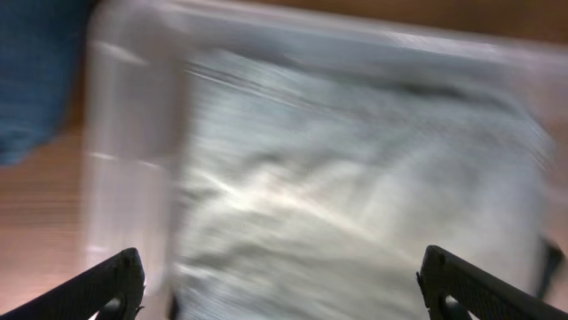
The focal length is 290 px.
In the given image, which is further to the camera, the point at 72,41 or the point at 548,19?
the point at 548,19

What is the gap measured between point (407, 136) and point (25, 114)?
12.31 inches

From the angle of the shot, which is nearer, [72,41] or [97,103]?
[72,41]

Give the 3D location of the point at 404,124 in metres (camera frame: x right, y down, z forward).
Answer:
(0.107, -0.032, 0.257)

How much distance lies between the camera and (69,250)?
28.3 centimetres

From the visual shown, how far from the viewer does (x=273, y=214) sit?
26.4cm

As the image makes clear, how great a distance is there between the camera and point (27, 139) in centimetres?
22.9

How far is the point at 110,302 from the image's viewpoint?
7.9 cm

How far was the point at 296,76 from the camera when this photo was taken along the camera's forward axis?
0.251 meters

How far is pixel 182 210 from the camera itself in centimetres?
26.6

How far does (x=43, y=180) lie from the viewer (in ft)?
0.917

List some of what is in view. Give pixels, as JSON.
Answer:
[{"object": "light denim", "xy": [356, 196]}]

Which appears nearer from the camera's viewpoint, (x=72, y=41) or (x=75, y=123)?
(x=72, y=41)

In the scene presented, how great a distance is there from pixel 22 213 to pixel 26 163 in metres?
0.050

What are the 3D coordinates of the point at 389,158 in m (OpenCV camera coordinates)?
(0.094, -0.002, 0.260)

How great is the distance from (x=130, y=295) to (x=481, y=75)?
29.8 centimetres

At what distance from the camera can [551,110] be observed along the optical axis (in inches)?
10.30

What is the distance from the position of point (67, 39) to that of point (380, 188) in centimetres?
29.7
